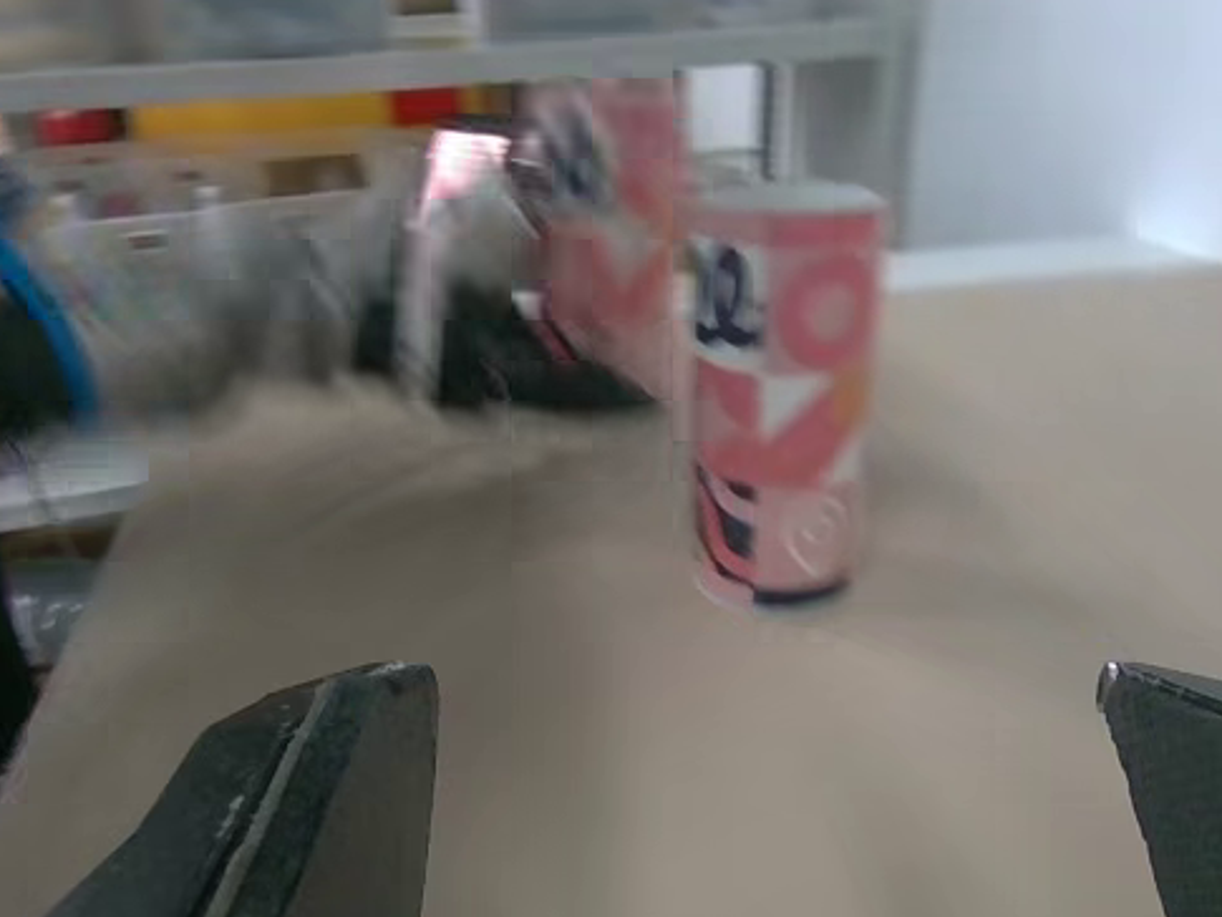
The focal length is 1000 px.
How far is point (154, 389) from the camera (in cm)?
41.0
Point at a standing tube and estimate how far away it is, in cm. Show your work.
Location: (782, 386)
Opposite edges: (692, 388), (868, 393)
Apparent size = sqrt((868 - 692)^2 + (393 - 388)^2) = 176 px
Physical size ≈ 6.3 cm
Depth = focal length * physical size / apparent size = 1000 * 6.3 / 176 = 35.8 cm
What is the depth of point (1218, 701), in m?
0.082
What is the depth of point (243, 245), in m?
0.411
